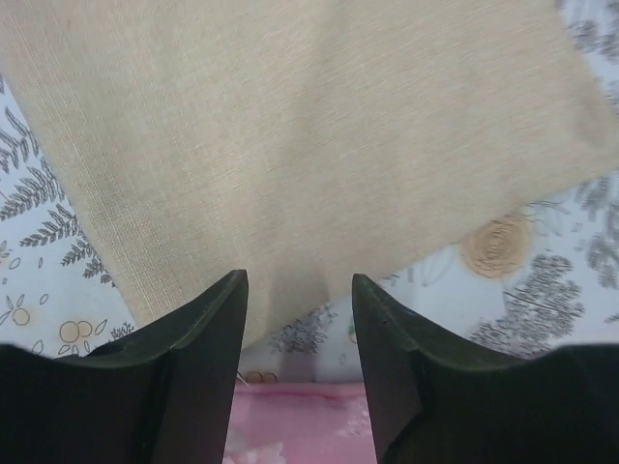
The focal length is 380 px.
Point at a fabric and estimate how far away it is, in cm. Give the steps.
Location: (306, 144)
Opposite edges: (57, 172), (602, 172)
Size in pixels = 602 - 57 = 545 px
True size ~ 27.7 cm
Distance = focal length * true size / size in pixels = 380 * 27.7 / 545 = 19.3 cm
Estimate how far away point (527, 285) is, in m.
0.203
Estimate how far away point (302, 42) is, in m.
0.179
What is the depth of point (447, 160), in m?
0.192
